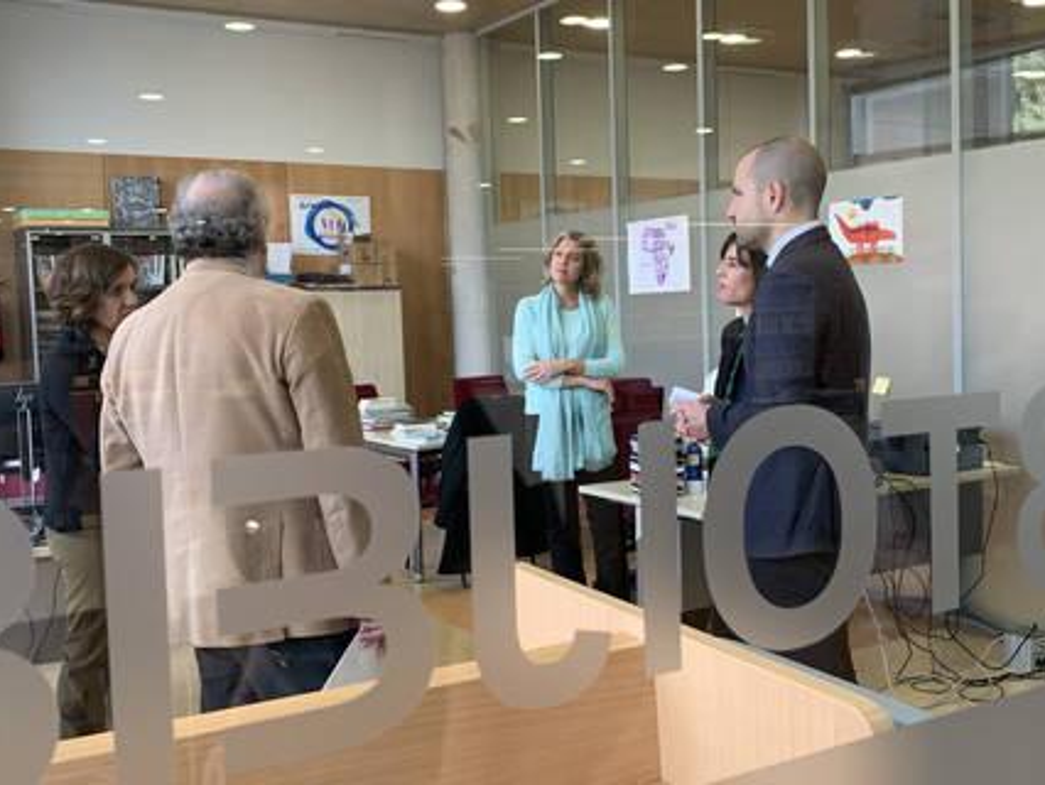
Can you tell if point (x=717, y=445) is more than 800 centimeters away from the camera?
no

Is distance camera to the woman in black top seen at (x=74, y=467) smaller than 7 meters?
yes

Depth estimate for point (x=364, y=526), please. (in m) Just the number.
4.889

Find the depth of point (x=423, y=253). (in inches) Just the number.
244.0

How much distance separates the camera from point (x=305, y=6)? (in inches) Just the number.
255.7

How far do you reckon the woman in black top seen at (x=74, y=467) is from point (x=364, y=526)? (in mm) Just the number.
852

